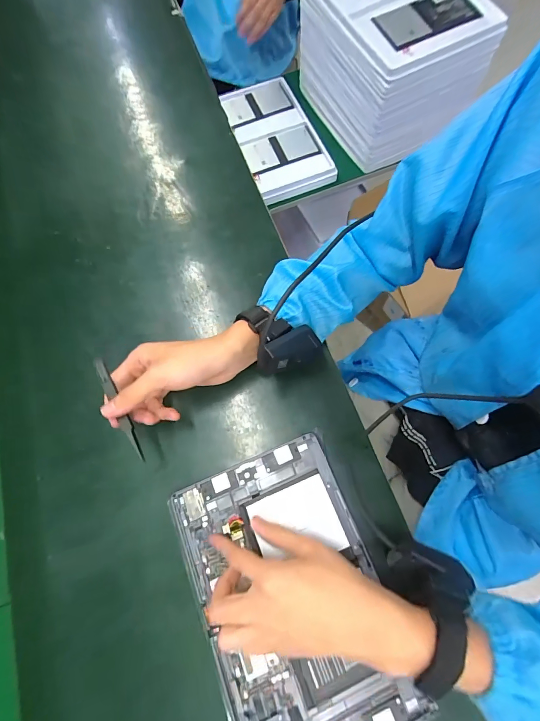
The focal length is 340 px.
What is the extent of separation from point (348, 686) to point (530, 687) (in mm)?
148

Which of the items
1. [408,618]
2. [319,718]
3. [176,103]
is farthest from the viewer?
[176,103]

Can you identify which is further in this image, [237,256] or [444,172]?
[237,256]

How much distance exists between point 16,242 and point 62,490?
344 mm

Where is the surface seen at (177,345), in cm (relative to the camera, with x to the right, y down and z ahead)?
(-9.3, -1.7, 35.0)

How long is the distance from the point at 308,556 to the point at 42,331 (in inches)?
15.88

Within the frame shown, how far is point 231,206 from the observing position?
481mm

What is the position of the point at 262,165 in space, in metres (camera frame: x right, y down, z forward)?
(-0.017, -0.444, 0.753)

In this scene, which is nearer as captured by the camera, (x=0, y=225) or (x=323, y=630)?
(x=323, y=630)

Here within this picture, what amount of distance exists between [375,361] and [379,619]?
33.1cm

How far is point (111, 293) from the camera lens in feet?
1.50

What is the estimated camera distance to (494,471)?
1.122 ft

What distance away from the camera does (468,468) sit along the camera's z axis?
0.46 m

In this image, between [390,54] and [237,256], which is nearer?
[237,256]

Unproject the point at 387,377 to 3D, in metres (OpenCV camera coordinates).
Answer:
(0.179, 0.023, 0.520)

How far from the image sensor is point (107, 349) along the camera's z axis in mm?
430

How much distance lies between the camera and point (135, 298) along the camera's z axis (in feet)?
1.49

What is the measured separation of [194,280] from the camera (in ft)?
1.49

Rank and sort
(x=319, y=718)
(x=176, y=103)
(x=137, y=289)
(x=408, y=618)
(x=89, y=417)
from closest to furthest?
(x=408, y=618) → (x=319, y=718) → (x=89, y=417) → (x=137, y=289) → (x=176, y=103)

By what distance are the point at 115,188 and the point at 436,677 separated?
2.110 feet

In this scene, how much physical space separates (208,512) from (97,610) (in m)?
0.13

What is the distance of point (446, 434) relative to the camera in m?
0.47

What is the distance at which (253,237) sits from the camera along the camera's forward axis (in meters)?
0.47
